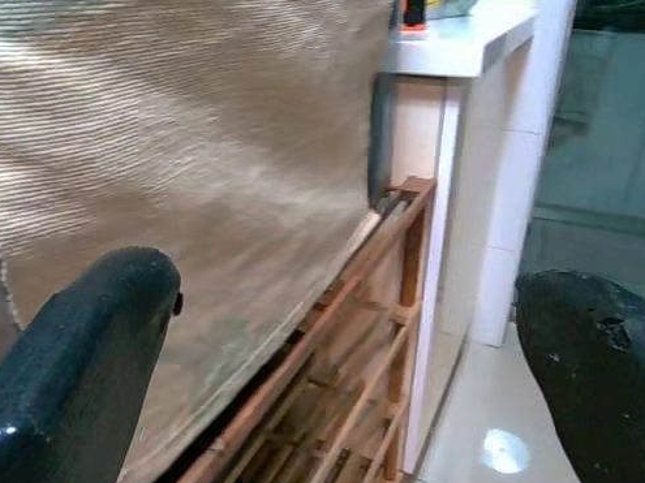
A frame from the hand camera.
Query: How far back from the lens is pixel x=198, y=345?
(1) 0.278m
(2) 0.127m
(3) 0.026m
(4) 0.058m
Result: (1)
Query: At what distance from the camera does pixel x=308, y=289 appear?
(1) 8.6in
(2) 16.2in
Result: (2)
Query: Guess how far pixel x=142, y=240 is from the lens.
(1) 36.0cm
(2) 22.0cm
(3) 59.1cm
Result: (2)
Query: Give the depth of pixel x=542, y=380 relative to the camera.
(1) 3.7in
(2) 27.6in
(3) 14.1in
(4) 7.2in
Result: (1)
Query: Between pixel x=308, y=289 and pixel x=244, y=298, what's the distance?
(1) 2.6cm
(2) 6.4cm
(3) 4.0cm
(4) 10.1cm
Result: (4)
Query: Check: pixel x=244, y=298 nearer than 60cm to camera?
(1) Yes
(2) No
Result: (1)
